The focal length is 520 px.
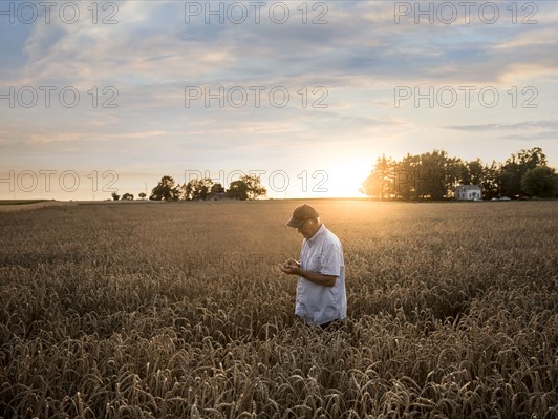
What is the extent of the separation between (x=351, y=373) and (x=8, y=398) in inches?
134

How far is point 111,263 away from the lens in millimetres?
15093

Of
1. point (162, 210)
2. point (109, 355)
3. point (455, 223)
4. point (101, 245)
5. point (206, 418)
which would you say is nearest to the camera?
point (206, 418)

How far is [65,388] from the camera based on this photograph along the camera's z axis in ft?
17.2

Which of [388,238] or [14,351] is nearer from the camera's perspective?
[14,351]

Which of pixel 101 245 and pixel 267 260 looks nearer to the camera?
pixel 267 260

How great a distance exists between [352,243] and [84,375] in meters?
15.6

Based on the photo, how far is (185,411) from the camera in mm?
4625

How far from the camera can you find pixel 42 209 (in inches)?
3118

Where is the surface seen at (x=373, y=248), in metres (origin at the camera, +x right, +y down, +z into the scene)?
(3.20, 1.31, 17.59)

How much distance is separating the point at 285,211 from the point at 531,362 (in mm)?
57725

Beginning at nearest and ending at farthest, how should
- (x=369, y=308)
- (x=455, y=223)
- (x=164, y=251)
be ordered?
(x=369, y=308) → (x=164, y=251) → (x=455, y=223)

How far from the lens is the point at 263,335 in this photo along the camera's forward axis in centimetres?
764

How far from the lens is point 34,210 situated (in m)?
74.3

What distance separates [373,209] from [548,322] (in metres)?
62.8

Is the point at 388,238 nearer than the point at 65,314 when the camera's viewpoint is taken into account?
No

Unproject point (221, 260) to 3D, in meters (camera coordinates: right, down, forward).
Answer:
(-1.57, 1.41, 14.39)

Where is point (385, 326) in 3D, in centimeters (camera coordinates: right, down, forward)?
(143, 157, 702)

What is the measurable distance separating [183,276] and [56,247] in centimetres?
1139

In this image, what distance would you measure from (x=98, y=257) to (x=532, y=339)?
1367 cm

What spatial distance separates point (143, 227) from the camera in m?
34.8

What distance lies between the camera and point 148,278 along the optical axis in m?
11.0

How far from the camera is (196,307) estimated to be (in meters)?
7.93
